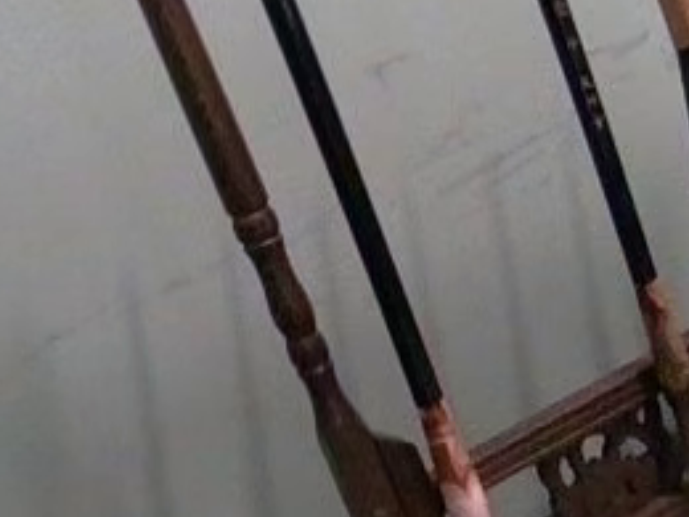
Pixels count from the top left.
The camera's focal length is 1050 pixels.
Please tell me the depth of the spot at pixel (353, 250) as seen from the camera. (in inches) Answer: 16.4 in
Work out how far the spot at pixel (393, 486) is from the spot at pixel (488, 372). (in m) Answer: 0.166 m
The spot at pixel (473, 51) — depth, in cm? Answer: 43.2 cm
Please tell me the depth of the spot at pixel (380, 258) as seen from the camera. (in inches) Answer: 12.3 in
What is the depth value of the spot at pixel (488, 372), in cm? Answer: 44.3 cm
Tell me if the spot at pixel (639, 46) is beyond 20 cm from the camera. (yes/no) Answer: Yes
